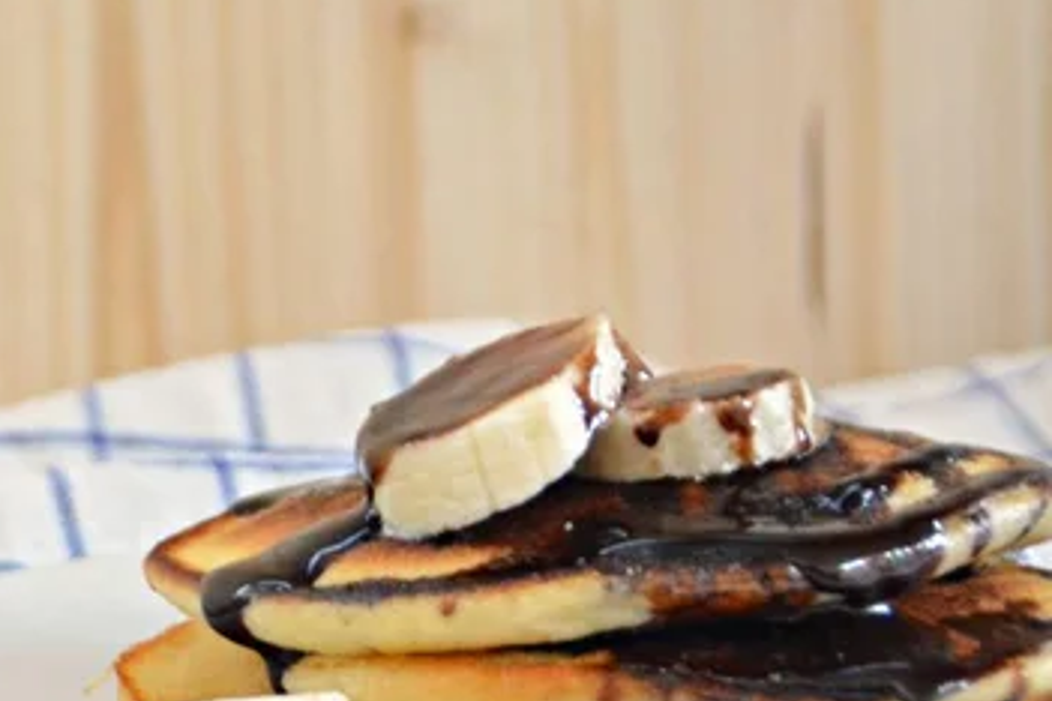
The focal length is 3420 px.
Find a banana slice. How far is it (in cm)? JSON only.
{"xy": [493, 426], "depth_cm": 36.4}
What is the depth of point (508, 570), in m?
0.358
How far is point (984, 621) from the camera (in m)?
0.367
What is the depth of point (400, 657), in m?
0.366
